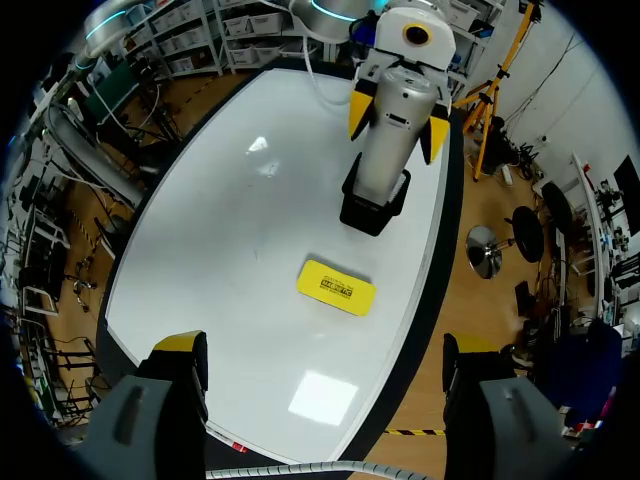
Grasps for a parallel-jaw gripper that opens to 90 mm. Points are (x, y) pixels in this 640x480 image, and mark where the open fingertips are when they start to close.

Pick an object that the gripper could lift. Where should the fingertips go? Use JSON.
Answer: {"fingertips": [[326, 311], [344, 268]]}

